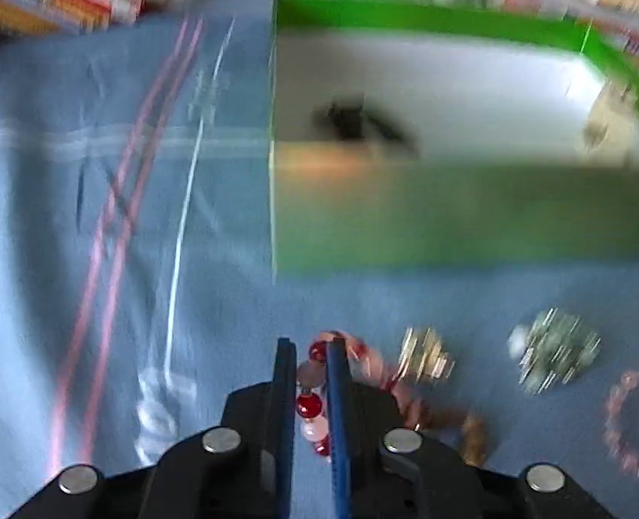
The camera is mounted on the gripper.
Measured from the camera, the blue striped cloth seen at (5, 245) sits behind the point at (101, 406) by 0.05 meters.
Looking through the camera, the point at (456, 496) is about 0.06 meters away.
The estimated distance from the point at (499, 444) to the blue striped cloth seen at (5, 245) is 0.27 meters.
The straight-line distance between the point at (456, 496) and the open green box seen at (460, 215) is 0.15 meters.
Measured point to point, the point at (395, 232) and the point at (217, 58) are 0.26 meters apart.
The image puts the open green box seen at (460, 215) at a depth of 0.20 meters.
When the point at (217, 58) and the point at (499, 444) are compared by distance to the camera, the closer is the point at (499, 444).
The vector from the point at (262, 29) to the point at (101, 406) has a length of 0.37 meters.
